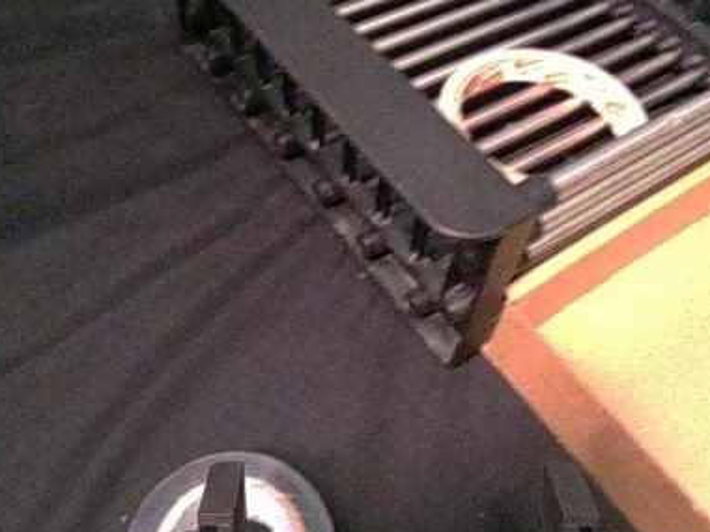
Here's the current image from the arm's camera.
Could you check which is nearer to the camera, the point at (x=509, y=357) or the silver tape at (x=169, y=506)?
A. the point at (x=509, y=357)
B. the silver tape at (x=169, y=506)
B
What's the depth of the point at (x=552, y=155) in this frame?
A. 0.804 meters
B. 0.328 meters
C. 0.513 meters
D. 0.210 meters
B
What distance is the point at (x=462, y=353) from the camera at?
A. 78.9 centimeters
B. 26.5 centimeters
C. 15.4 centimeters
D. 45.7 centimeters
B
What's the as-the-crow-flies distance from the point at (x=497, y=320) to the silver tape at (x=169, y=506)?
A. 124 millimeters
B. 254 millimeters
A
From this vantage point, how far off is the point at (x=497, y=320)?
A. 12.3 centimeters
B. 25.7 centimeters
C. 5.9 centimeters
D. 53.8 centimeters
B
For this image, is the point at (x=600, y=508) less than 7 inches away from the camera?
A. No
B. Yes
A
